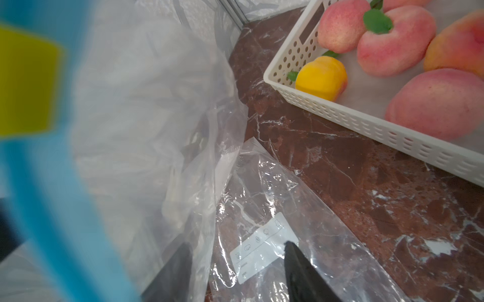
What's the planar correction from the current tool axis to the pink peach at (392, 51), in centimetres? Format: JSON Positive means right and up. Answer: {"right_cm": 19.4, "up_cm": 9.8}
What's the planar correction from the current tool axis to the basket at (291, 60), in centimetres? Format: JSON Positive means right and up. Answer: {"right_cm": 10.1, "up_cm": 9.0}
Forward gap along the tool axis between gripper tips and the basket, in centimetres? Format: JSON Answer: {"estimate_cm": 29.6}
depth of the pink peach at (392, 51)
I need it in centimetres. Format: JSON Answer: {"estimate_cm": 21.3}
